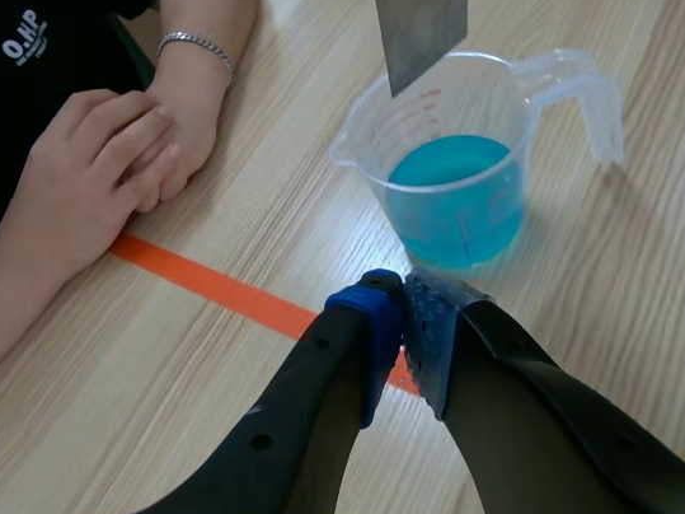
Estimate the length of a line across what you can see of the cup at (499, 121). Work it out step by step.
True size ≈ 12.0 cm
Edge pixels: (383, 209), (587, 55)
Size in pixels = sqrt((587 - 383)^2 + (209 - 55)^2) = 256 px
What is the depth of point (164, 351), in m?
0.321
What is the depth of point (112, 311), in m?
0.352
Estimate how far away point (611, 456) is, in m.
0.063
